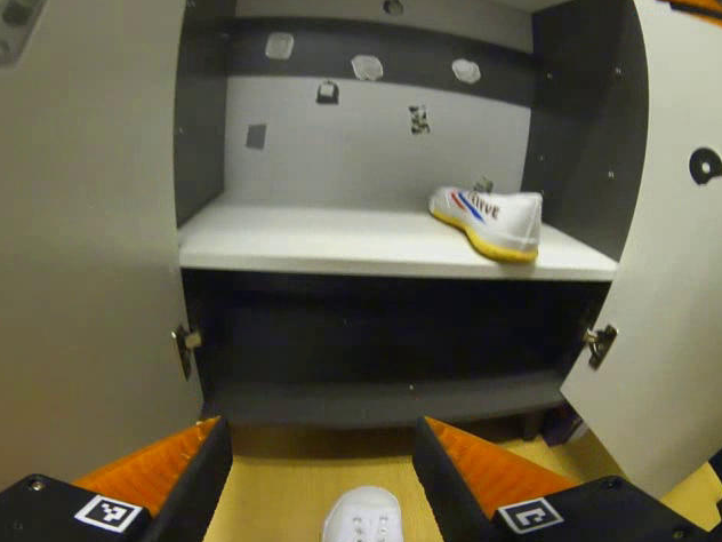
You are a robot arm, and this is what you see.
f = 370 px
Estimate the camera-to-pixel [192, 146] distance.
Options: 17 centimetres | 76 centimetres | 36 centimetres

36 centimetres

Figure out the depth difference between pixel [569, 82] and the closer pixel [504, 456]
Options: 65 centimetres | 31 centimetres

31 centimetres

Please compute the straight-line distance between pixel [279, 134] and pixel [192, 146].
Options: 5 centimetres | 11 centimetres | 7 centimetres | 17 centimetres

17 centimetres

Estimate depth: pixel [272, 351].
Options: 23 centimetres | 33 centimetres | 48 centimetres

48 centimetres

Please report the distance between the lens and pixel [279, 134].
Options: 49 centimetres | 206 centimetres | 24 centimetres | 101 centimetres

49 centimetres

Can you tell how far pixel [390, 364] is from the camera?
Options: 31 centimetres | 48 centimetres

48 centimetres

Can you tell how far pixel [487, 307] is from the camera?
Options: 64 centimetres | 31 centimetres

64 centimetres

